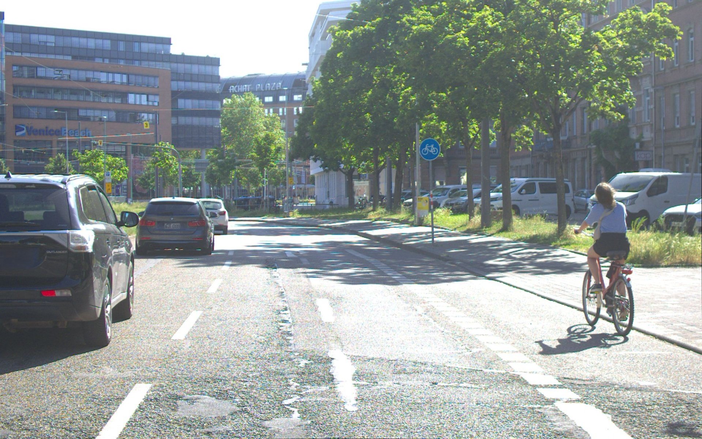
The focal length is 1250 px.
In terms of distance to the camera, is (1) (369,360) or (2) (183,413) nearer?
(2) (183,413)

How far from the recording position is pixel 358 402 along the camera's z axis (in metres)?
9.34

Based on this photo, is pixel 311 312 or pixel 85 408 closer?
pixel 85 408

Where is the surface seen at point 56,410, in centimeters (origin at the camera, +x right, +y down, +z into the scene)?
(-209, 139, 898)

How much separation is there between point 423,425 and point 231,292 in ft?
34.2

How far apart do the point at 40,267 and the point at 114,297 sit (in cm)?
126

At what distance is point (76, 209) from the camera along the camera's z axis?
433 inches

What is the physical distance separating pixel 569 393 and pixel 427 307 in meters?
7.08

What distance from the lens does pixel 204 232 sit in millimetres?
29099

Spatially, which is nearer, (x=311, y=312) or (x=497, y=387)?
(x=497, y=387)

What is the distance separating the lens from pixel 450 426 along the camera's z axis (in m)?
8.58

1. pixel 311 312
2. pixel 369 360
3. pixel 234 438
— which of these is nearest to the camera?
pixel 234 438

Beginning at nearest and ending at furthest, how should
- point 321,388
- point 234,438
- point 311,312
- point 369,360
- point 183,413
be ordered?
point 234,438 → point 183,413 → point 321,388 → point 369,360 → point 311,312

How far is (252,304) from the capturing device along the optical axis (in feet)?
55.5

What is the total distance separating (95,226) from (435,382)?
3.32 metres

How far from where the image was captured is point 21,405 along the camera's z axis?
9136mm

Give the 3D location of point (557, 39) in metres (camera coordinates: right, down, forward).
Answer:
(5.47, -4.56, 32.75)

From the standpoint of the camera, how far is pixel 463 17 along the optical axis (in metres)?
35.0

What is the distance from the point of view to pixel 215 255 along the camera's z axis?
28.3m

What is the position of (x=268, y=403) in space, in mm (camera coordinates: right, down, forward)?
(-593, 1388, 9304)

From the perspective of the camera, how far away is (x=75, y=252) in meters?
10.8

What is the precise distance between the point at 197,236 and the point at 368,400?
19.9 meters

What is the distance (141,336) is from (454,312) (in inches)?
183
